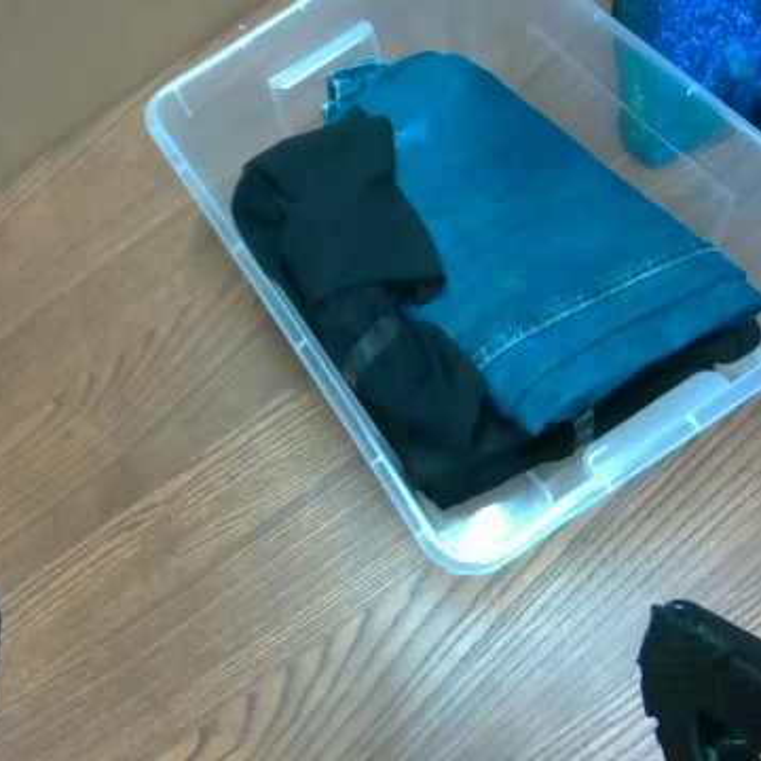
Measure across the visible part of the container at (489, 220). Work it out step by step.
Real span ≈ 27.3 cm
Edge pixels: (296, 350), (695, 84)
Span in the image = √((695 - 296)² + (350 - 84)²) = 480 px
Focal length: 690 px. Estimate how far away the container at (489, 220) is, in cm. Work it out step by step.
Distance = focal length · real span / span in the image = 690 · 27.3 / 480 = 39.2 cm
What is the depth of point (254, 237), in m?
0.437
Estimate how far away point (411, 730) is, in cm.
42.0
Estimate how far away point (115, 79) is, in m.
0.662
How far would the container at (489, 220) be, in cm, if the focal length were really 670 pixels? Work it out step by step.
Distance = focal length · real span / span in the image = 670 · 27.3 / 480 = 38.1 cm
